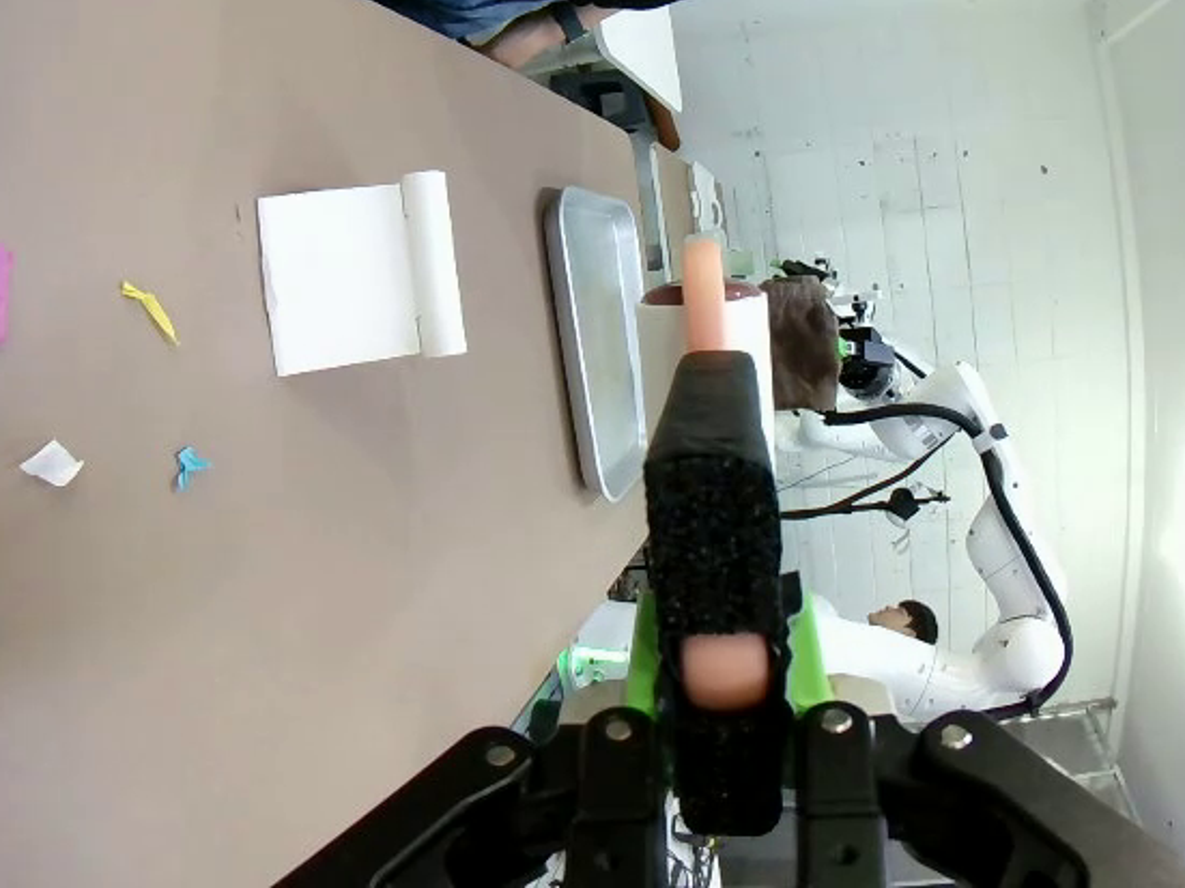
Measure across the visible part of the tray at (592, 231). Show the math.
True size ≈ 36.4 cm
Edges: (587, 192), (621, 498)
Size in pixels = √((621 − 587)² + (498 − 192)²) = 308 px
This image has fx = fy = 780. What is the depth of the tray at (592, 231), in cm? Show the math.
Distance from the camera = focal length × true size ÷ size in pixels = 780 × 36.4 ÷ 308 = 92.2 cm
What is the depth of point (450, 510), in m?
0.581
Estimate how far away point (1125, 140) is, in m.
2.970
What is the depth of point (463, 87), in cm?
65.0
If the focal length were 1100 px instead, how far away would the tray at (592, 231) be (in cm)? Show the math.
Distance from the camera = focal length × true size ÷ size in pixels = 1100 × 36.4 ÷ 308 = 130.0 cm
